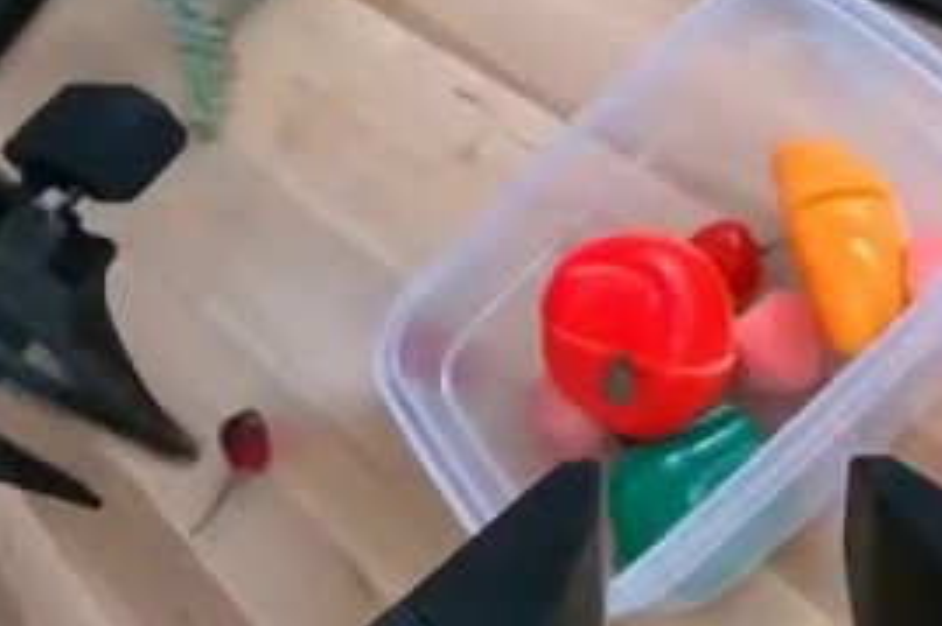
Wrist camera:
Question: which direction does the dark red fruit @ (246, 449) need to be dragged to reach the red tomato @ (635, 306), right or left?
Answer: right

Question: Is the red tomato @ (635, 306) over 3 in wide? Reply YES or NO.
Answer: NO

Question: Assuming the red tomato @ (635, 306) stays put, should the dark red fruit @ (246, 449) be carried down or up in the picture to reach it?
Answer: up

